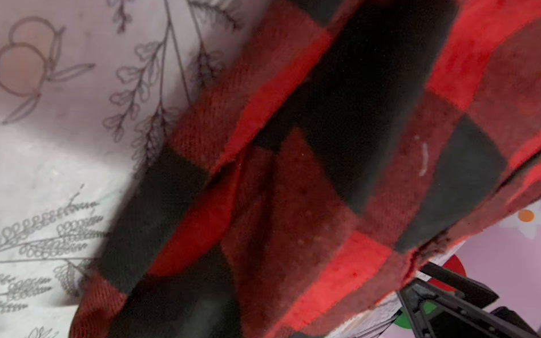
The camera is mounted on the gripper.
Prompt: How far does point (x=76, y=80) lie from the point of view of this shot?
Response: 0.064 meters

Prompt: Distance of point (x=358, y=101) relative to point (x=521, y=101)?
Response: 0.057 meters

Prompt: Can you see whether point (x=314, y=97) or point (x=521, y=101) is farther from the camera?
Response: Point (x=521, y=101)

Prompt: Which has the larger depth value, point (x=469, y=164) or point (x=294, y=214)?
Response: Point (x=469, y=164)

Prompt: Could you estimate how far point (x=166, y=285) is from the camera?
Response: 0.099 meters

